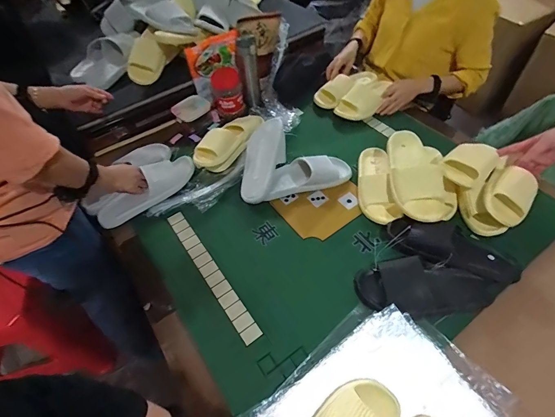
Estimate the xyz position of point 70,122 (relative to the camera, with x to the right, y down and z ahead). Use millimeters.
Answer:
(-571, -236, 897)

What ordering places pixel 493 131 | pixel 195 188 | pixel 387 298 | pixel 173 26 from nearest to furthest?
pixel 387 298
pixel 195 188
pixel 173 26
pixel 493 131

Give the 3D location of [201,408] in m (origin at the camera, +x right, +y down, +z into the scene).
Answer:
(-0.132, 0.347, 0.565)

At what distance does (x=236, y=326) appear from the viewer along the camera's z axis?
66.3 centimetres

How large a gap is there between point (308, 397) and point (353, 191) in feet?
1.572

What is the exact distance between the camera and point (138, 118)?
996 mm

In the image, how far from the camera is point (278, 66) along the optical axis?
1.150 m

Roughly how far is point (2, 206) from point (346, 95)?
35.68 inches

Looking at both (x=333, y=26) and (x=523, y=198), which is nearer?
(x=523, y=198)

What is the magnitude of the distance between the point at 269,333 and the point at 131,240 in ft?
1.387

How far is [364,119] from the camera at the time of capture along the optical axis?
0.999 meters

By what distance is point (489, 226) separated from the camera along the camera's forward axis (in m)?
0.710

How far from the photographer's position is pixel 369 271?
692 millimetres

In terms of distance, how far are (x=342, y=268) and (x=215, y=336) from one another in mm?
304

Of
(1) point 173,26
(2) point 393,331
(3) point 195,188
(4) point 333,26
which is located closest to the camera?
(2) point 393,331

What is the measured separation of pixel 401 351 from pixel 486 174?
0.445 m

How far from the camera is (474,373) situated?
0.586 meters

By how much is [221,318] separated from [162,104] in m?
0.689

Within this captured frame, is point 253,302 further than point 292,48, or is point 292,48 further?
point 292,48

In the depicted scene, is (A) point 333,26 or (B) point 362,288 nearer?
(B) point 362,288

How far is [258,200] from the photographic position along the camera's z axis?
82.8cm

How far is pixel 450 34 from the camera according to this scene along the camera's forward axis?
0.975 m

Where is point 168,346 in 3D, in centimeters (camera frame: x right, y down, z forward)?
(-22.1, 27.9, 66.2)
